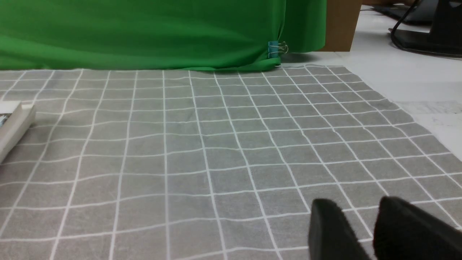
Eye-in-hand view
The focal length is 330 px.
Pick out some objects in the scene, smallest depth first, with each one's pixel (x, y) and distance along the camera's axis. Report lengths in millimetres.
- gray checkered cloth: [168, 165], 358 mm
- green cloth: [117, 34], 549 mm
- metal binder clip: [275, 48], 582 mm
- brown cardboard box: [342, 15], 641 mm
- black plastic stand: [444, 38], 706 mm

